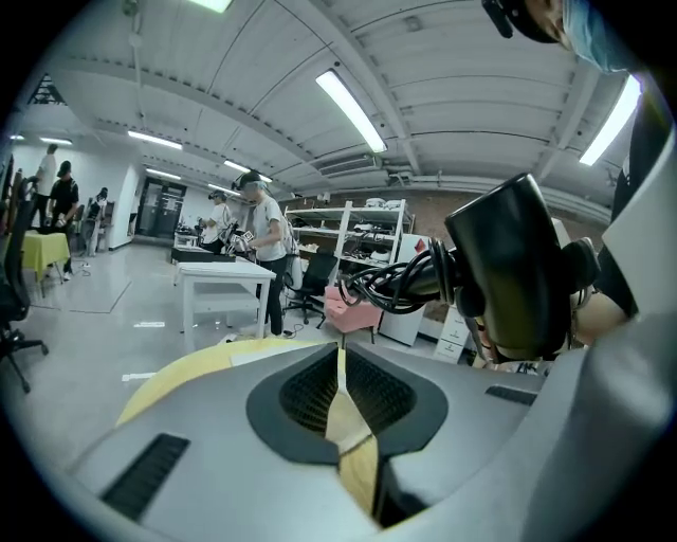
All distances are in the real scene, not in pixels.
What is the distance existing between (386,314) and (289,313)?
151.6 centimetres

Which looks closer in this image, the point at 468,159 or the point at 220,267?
the point at 220,267

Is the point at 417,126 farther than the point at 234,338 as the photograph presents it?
Yes

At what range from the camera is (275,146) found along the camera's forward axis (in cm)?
289.0

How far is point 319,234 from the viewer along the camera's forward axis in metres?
3.778

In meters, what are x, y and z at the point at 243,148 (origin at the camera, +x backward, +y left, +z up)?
(-2.967, 2.310, 2.832)

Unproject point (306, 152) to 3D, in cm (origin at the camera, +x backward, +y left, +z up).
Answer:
(-300.2, 74.0, 247.2)

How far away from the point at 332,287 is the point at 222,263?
1.459 metres

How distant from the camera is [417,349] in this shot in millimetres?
2069

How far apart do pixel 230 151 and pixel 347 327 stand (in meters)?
4.851

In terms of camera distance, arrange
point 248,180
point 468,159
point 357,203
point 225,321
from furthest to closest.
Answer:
point 357,203, point 468,159, point 225,321, point 248,180

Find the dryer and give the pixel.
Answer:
(512, 270)

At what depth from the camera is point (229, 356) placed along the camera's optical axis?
0.299 metres

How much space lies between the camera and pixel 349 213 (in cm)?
296.1

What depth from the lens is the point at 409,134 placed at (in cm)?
188.4

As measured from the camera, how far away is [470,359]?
70.15 inches

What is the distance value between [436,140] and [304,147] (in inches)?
98.94

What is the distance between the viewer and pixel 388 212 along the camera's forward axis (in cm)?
251.7
